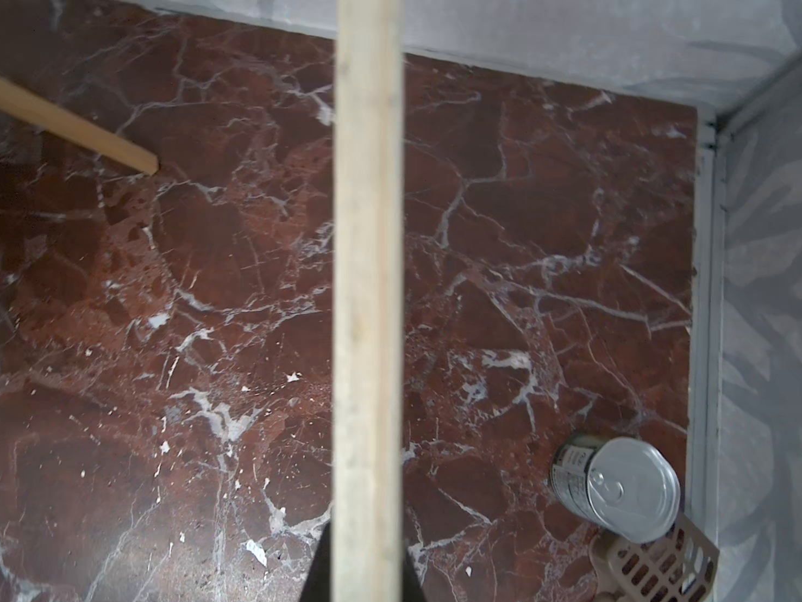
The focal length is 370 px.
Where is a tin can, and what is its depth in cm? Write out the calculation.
Location: (615, 481)
Edge pixels: (597, 523), (638, 440)
Apparent span = √((638 − 597)² + (523 − 440)²) = 93 px
True span ≈ 7.5 cm
Distance = focal length × true span / apparent span = 370 × 7.5 / 93 = 29.8 cm
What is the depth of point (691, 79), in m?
0.44
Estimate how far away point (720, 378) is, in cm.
42.7
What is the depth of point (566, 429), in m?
0.37
